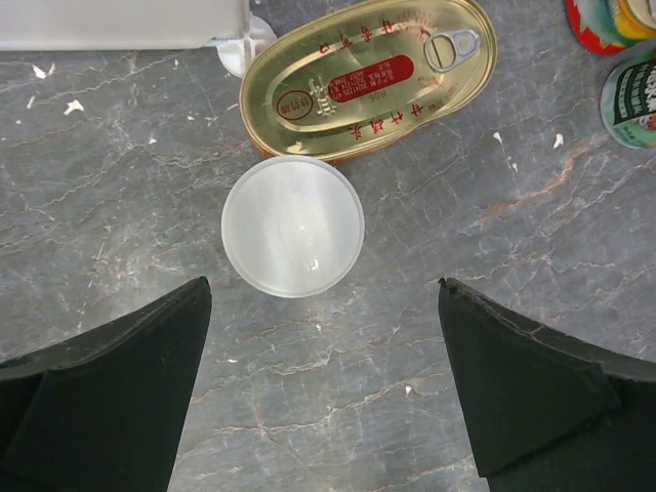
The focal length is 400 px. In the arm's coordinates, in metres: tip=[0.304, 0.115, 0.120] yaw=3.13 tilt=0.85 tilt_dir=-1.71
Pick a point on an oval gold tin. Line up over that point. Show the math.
Oval gold tin: pixel (376, 69)
Where the gripper would land: (312, 279)
Offset right in the image ≈ 0.039 m
Offset up in the image ≈ 0.110 m
Image right, in the arm's axes = (cos(yaw), sin(yaw)) = (cos(3.13), sin(3.13)) = (-1.000, 0.012)
Image up, in the arm's axes = (-sin(yaw), cos(yaw)) = (-0.012, -1.000)
Move = offset right × image right + offset up × image up = 0.039 × (-1.000, 0.012) + 0.110 × (-0.012, -1.000) = (-0.040, -0.110) m
Target = tip + move = (0.304, 0.115) + (-0.040, -0.110) = (0.264, 0.005) m
Distance to move = √((-0.040)² + (-0.110)²) = 0.117 m
Lined up before moving (within 0.02 m)? 0.117 ≥ 0.02, so no
